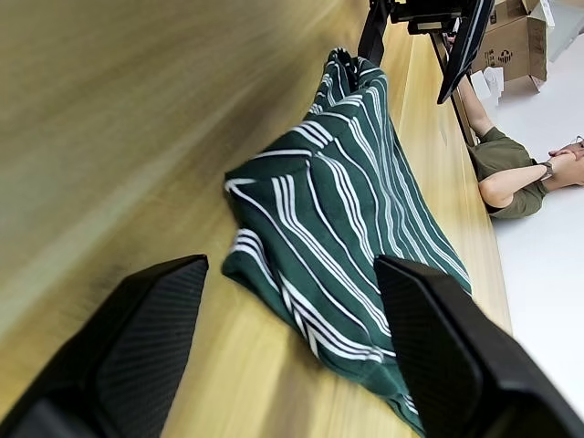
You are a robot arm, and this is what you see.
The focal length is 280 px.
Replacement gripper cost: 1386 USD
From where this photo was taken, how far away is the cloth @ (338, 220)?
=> 152mm
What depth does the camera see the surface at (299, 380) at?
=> 123mm
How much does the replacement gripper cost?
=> The replacement gripper costs 1386 USD.
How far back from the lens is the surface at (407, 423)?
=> 183mm
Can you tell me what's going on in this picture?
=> A dark green cloth with white stripes lies crumpled on a wooden surface between black gripper fingers, with a seated person and a cardboard box in the background.
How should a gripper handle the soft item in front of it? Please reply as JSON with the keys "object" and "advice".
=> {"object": "striped cloth", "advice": "Pinch a raised fold or an edge gently, then lift slowly so the fabric doesn't slip or bunch up."}
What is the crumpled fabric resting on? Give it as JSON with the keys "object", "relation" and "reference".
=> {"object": "striped cloth", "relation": "on", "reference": "wooden surface"}
